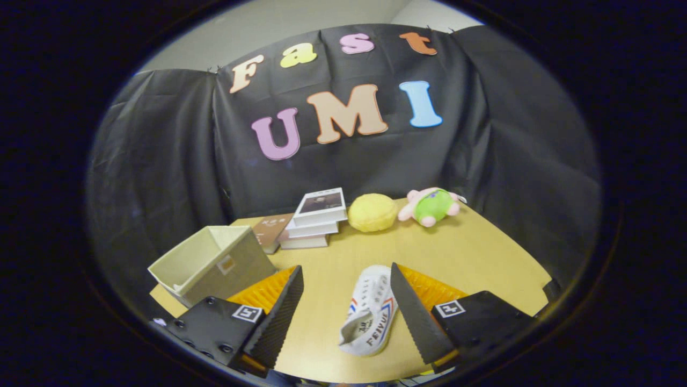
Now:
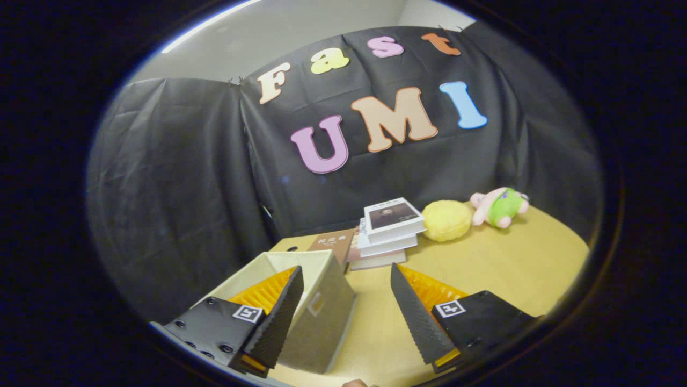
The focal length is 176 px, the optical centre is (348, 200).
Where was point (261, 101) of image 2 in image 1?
[231, 90]
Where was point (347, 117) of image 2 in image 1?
[302, 110]
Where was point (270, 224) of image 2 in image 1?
[227, 205]
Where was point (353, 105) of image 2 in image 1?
[309, 99]
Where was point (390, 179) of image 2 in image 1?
[336, 170]
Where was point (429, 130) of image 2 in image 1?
[379, 126]
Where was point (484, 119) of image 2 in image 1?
[439, 119]
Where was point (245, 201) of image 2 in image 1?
[206, 184]
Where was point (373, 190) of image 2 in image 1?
[321, 179]
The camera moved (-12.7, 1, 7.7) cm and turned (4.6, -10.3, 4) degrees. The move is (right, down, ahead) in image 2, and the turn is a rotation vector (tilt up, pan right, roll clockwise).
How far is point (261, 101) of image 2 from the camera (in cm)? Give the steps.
Same point in image 1: (231, 90)
Lens distortion: too large to triangulate
Estimated depth ≈ 93.9 cm
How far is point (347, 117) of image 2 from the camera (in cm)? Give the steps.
Same point in image 1: (302, 110)
Lens distortion: too large to triangulate
Estimated depth ≈ 86.2 cm
